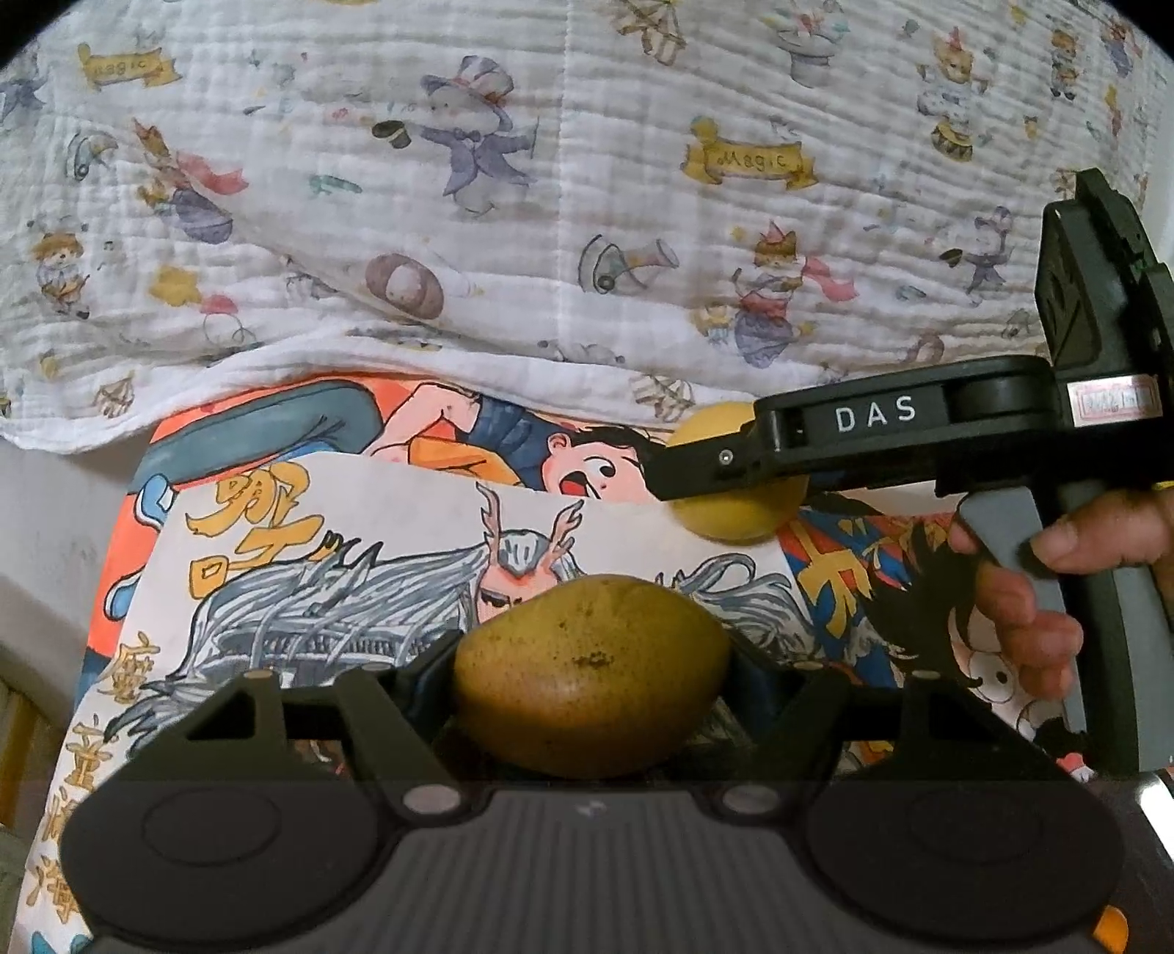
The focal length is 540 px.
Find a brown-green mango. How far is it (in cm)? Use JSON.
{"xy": [591, 679], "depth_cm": 11.4}
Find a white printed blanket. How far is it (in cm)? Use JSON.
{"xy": [514, 184], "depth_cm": 20.5}
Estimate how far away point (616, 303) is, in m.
0.249
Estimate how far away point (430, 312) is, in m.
0.236
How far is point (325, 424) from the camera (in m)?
0.218
